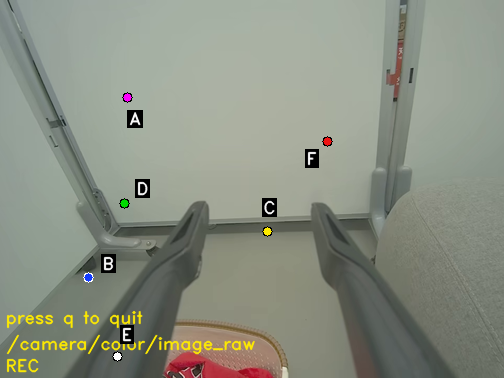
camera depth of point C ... 940 millimetres
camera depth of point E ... 54 millimetres
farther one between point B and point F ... point B
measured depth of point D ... 958 millimetres
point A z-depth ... 763 millimetres
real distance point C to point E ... 898 millimetres
